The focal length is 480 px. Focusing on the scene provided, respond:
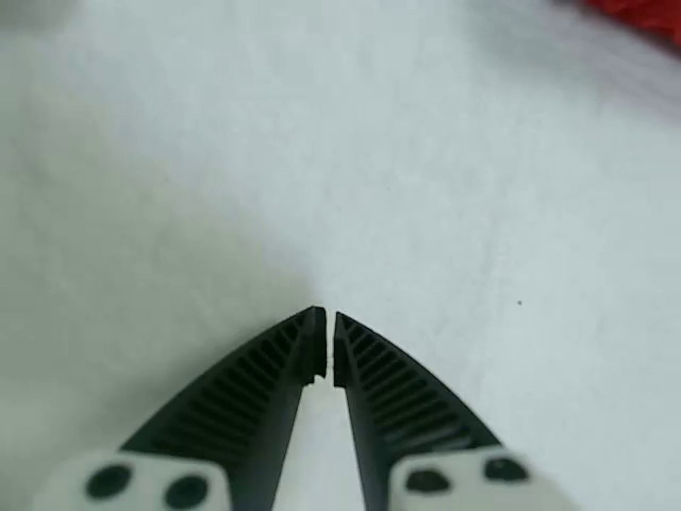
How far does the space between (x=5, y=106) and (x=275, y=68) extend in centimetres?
6.7

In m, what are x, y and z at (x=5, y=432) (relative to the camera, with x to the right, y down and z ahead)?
(-0.085, 0.043, 0.117)

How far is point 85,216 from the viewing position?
12.1cm

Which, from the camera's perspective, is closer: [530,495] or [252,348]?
[530,495]

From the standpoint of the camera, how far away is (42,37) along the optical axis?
4.69 inches

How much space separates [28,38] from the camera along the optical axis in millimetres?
118

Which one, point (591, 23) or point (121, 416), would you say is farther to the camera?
point (591, 23)

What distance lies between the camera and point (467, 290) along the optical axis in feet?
0.469

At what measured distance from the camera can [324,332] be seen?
12.8 centimetres

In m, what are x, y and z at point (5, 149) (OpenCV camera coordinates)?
(-0.085, -0.026, 0.117)

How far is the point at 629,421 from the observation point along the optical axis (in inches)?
6.08

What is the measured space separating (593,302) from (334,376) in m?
0.087

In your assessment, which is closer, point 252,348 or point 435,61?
point 252,348

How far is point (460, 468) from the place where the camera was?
0.075 m

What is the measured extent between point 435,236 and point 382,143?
0.031m

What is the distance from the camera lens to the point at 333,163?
5.31 inches

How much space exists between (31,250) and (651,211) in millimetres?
181
